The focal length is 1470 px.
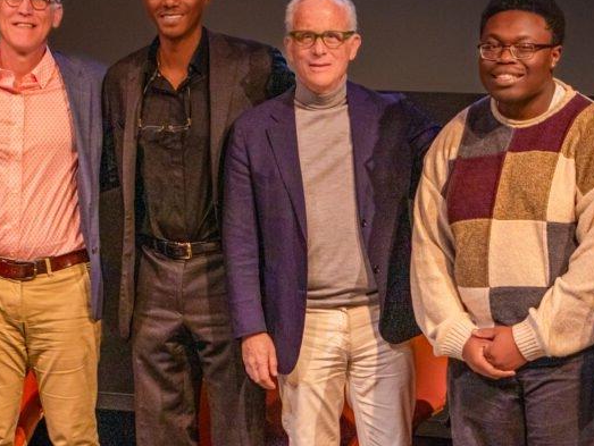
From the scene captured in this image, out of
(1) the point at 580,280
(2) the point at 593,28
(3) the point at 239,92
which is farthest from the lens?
(2) the point at 593,28

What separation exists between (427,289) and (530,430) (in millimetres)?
462

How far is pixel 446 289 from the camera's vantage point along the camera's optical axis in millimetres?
3909

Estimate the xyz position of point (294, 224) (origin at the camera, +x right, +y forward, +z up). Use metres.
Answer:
(-0.01, 4.16, 0.00)

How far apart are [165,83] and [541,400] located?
1.48 meters

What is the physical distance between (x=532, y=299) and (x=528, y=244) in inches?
5.6

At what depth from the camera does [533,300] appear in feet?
12.4

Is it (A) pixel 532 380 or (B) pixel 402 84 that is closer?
(A) pixel 532 380

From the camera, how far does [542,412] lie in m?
3.80

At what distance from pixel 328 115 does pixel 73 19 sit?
2590mm

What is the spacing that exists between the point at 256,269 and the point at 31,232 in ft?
2.35

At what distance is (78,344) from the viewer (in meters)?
4.53

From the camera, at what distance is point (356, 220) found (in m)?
4.14

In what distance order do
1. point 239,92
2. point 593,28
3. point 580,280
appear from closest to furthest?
point 580,280 → point 239,92 → point 593,28

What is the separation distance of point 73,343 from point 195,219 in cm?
56

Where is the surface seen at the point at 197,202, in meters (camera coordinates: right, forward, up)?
(-0.30, 4.36, 0.06)

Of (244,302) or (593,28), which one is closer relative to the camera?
(244,302)

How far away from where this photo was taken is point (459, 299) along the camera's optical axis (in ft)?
12.9

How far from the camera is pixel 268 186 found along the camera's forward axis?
4.18 meters

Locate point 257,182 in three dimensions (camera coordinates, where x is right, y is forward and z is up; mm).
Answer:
(-113, 4204, 116)

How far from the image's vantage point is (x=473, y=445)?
393cm

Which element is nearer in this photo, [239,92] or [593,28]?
[239,92]

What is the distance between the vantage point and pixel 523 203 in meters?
3.78
